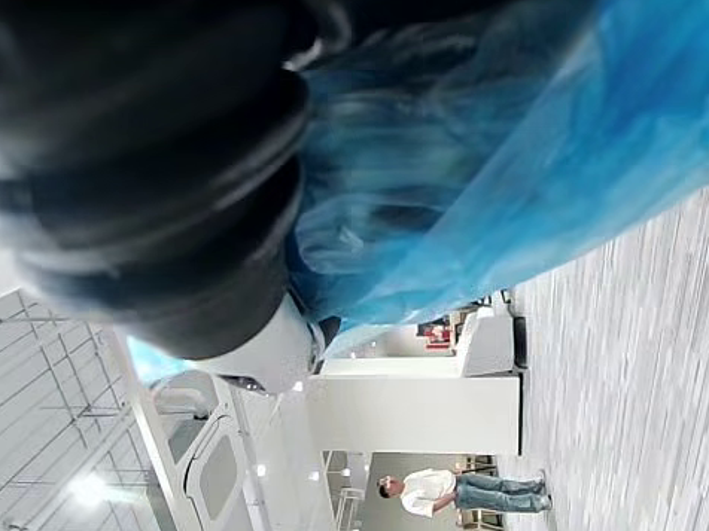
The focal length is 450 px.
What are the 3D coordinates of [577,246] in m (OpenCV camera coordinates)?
(0.051, -0.004, 0.103)

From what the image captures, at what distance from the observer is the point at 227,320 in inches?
3.11

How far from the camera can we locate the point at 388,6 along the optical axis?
0.063m

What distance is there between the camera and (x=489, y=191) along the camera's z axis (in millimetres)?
85

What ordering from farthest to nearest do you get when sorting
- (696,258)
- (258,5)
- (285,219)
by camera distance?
(696,258) > (285,219) > (258,5)

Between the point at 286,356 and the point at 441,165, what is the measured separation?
0.086 metres

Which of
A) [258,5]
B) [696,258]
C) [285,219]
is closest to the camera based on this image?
[258,5]

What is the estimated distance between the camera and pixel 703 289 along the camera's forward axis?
140.8 centimetres

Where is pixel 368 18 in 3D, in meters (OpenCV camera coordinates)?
(0.002, -0.034, 0.062)

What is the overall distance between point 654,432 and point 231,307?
7.230 feet

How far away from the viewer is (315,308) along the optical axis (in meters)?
0.119

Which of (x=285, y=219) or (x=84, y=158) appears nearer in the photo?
(x=84, y=158)

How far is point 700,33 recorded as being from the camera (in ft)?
0.224

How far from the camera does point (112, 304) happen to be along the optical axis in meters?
0.067

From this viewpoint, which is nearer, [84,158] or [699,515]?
[84,158]

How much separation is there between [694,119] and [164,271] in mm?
92

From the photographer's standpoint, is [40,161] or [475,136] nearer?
[40,161]

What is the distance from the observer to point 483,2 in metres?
0.064

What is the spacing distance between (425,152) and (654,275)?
6.611ft

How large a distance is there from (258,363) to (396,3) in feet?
0.305

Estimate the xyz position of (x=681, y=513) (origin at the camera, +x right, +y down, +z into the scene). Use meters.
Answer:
(1.173, 0.893, 1.606)

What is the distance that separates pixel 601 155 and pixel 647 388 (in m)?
2.164

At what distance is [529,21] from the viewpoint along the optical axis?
0.066 metres
